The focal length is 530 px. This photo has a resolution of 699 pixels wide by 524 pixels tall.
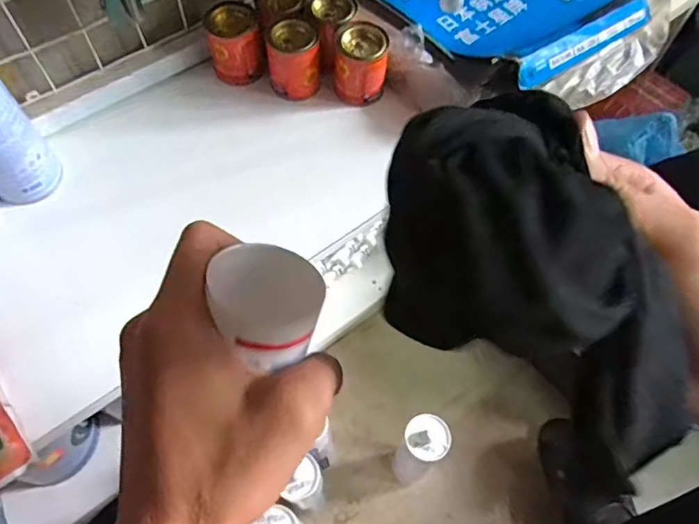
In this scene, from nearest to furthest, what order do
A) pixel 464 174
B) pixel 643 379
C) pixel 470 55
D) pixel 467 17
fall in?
pixel 464 174 < pixel 643 379 < pixel 470 55 < pixel 467 17

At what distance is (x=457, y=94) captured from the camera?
55.7 centimetres

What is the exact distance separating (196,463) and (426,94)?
1.574ft

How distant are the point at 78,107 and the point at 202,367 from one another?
46.5cm

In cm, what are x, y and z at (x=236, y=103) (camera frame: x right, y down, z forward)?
(-13.1, -18.4, 61.4)

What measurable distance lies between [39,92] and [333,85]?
0.306m

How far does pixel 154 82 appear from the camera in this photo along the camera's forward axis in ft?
1.892

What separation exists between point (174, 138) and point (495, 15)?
1.283 ft

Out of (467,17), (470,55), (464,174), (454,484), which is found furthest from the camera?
(454,484)

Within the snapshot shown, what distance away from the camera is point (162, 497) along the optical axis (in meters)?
0.193

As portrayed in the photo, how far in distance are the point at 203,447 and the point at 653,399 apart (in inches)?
6.41

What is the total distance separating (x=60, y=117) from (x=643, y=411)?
574 mm

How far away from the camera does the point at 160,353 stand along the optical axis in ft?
0.654

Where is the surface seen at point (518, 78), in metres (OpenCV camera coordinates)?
(0.164, -0.177, 0.511)

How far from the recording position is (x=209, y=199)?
67.1 cm

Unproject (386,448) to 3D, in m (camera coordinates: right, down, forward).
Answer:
(0.053, 0.265, 0.750)

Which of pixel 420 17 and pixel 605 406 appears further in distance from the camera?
pixel 420 17

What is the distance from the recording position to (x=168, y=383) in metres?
0.197

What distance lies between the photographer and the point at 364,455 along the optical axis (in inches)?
29.44

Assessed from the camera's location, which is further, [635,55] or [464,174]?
[635,55]

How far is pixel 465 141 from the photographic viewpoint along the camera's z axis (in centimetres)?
14.7

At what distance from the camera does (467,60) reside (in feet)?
1.784
